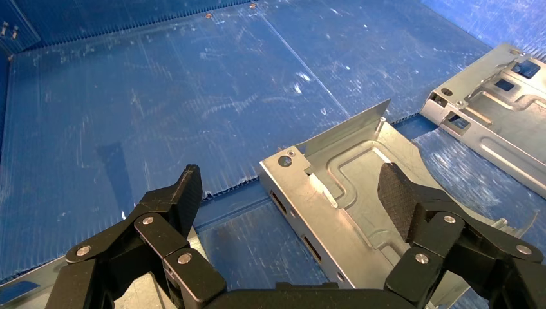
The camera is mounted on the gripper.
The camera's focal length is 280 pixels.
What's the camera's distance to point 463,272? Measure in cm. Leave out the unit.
10.1
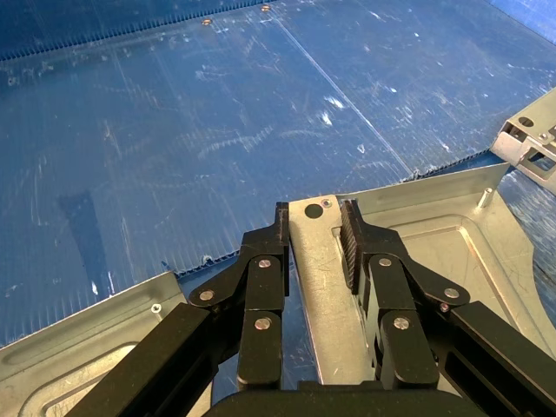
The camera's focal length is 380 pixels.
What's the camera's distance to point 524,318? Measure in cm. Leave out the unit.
16.0
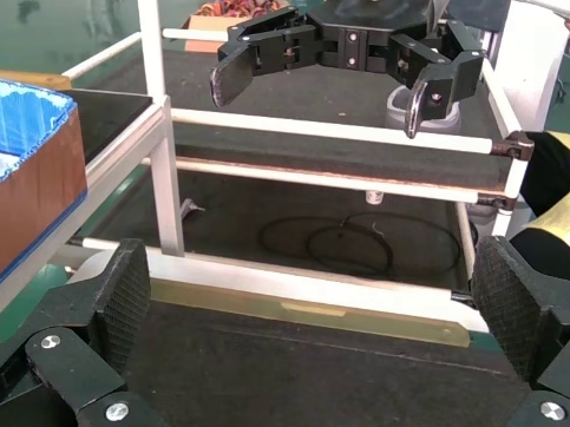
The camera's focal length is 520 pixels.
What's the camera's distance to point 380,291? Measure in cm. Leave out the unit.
67.9
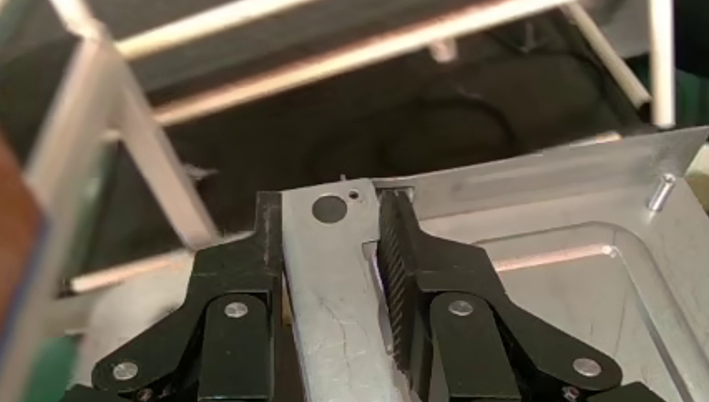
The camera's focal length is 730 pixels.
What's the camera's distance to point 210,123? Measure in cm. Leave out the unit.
155.9
